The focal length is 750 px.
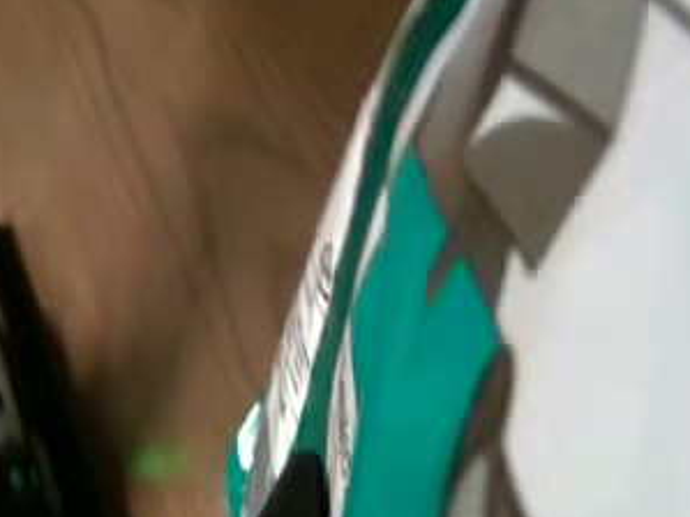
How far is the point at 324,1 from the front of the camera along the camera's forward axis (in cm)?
29.8

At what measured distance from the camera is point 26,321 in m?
0.441

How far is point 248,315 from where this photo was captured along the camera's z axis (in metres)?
0.307

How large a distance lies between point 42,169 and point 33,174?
0.63 inches

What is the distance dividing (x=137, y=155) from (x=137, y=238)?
0.046m

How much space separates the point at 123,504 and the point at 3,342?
127 millimetres

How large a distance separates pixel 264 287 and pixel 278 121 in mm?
69

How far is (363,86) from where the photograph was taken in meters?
0.275

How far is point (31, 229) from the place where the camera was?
0.474 meters

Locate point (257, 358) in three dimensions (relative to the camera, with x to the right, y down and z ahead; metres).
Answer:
(-0.035, 0.040, 0.299)

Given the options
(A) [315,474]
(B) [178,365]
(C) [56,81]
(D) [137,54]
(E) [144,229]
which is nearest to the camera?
(A) [315,474]

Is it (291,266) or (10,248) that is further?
(10,248)

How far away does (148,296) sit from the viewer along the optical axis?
36.3 centimetres

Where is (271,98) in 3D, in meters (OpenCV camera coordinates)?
(-0.031, -0.068, 0.315)

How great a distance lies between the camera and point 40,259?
18.08 inches

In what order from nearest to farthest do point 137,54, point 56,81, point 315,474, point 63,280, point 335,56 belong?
point 315,474 < point 335,56 < point 137,54 < point 63,280 < point 56,81

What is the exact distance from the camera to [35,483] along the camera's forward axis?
369mm

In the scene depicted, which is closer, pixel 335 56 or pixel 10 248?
pixel 335 56

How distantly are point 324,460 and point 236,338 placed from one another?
0.225 metres

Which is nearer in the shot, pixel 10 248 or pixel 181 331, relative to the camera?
pixel 181 331

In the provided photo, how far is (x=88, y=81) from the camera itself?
44.3 centimetres

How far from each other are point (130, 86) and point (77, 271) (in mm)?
107

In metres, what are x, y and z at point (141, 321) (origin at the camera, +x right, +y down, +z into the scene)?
(-0.099, 0.031, 0.365)
